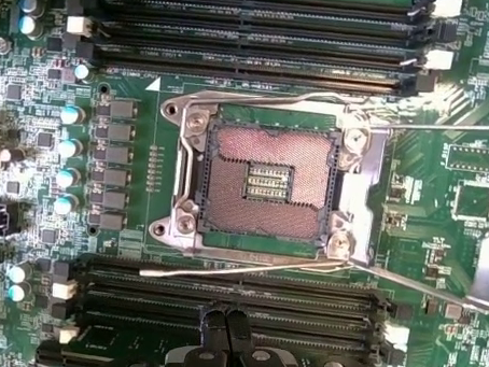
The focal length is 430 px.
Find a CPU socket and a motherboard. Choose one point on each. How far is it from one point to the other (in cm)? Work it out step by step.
CPU socket: pixel (289, 184), depth ≈ 19.1 cm
Motherboard: pixel (306, 152), depth ≈ 18.9 cm
Gap in the image plane ≈ 1.6 cm
Depth gap = 19.1 - 18.9 = 0.2 cm
Total distance = sqrt(gap in the image plane^2 + depth gap^2) = sqrt(1.6^2 + 0.2^2) = 1.6 cm
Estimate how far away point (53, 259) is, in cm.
20.8
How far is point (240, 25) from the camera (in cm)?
18.4
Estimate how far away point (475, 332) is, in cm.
19.5
